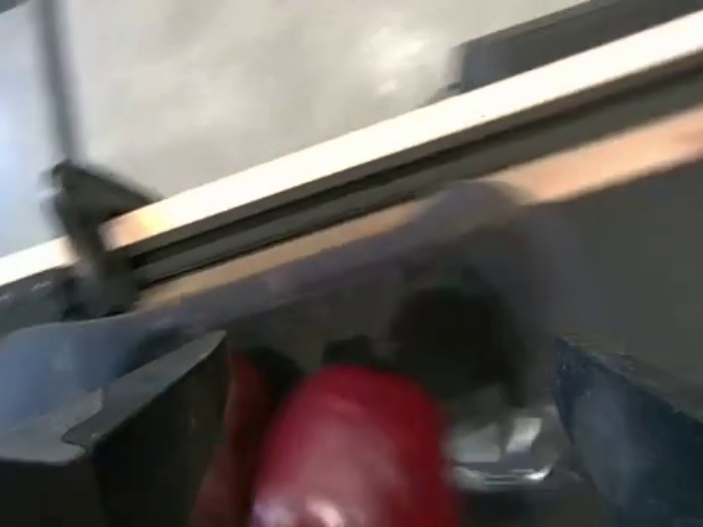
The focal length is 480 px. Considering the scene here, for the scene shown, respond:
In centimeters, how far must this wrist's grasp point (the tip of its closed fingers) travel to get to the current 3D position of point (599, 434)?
4.4

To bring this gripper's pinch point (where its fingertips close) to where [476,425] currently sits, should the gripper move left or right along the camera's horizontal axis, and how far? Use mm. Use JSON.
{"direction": "right", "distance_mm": 46}

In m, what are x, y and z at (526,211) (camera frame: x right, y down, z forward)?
(0.079, -0.024, 0.216)

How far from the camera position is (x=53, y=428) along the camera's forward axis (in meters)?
0.06

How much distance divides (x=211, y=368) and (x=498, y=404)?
15.3 cm

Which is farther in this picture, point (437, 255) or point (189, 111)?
point (189, 111)

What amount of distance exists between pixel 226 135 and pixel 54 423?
1.18 metres

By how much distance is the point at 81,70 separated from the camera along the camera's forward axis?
4.165 ft

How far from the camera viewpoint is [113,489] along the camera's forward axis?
6.1cm

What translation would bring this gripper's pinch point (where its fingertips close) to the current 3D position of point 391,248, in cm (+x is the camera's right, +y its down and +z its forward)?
(0.9, -2.7, 10.7)

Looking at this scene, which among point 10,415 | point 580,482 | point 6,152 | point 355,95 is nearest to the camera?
point 10,415

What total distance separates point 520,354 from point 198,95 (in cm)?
118.2

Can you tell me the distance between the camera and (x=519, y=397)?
0.683ft

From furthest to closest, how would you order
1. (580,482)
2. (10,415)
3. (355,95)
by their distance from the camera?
(355,95) → (580,482) → (10,415)

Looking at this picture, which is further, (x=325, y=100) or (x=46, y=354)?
(x=325, y=100)

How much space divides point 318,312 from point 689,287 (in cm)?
16.1

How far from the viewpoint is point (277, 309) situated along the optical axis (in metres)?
0.23

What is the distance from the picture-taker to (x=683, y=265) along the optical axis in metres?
0.20

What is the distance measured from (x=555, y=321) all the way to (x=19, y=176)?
147.6 cm

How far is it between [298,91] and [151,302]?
3.299 ft

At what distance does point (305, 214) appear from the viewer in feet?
0.76

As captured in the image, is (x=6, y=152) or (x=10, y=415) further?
(x=6, y=152)

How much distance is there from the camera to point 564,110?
209 mm

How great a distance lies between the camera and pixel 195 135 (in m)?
1.18

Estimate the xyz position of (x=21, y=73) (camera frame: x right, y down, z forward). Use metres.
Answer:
(-0.922, -0.529, 1.306)

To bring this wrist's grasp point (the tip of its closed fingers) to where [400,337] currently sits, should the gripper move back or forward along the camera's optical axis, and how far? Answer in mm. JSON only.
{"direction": "forward", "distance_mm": 108}

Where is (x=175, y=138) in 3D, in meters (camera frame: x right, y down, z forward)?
(-0.446, -0.316, 1.192)
